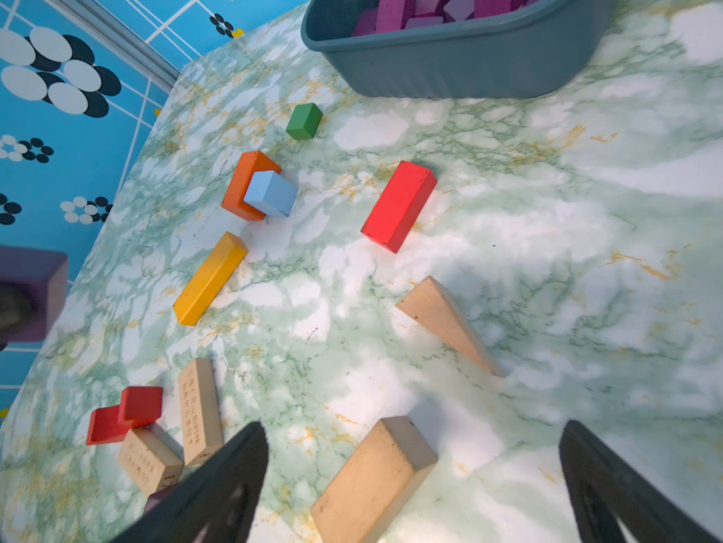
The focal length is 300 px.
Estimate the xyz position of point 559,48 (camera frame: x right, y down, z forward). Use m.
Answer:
(0.112, -0.118, 0.154)

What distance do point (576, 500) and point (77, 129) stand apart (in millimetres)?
832

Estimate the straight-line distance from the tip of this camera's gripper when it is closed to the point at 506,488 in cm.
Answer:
8.6

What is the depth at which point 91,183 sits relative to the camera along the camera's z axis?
2.090ft

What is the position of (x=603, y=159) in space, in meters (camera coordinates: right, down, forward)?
(0.141, -0.061, 0.157)

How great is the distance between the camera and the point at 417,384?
0.588 feet

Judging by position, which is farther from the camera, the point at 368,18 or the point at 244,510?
the point at 368,18

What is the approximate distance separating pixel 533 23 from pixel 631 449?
0.20 m

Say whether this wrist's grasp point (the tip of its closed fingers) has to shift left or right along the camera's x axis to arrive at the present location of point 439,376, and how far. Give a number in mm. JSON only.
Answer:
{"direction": "right", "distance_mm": 32}

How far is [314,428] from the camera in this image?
0.21 metres

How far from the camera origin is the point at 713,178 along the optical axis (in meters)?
0.13

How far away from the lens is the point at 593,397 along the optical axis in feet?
0.42

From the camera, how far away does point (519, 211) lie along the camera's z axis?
0.578 ft

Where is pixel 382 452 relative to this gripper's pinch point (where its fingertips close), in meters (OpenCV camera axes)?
(-0.003, 0.033, 0.054)

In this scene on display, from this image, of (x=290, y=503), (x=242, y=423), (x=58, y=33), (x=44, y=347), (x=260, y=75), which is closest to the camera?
(x=290, y=503)

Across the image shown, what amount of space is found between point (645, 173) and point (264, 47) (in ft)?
1.70

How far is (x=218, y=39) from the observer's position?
585 millimetres

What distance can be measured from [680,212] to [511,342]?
0.10 m

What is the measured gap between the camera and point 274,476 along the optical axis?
0.708 feet

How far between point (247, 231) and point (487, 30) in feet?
0.88

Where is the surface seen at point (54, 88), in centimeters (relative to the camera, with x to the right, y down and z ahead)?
(-51.5, -29.0, 59.6)

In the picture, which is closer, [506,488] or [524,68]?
[506,488]

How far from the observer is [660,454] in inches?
4.37

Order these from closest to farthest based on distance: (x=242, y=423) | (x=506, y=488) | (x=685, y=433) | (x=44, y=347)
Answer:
(x=685, y=433), (x=506, y=488), (x=242, y=423), (x=44, y=347)

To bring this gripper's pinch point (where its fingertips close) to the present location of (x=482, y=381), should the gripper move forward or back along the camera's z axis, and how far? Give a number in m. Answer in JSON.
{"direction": "forward", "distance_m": 0.064}

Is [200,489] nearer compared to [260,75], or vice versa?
[200,489]

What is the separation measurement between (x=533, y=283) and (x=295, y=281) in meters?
0.18
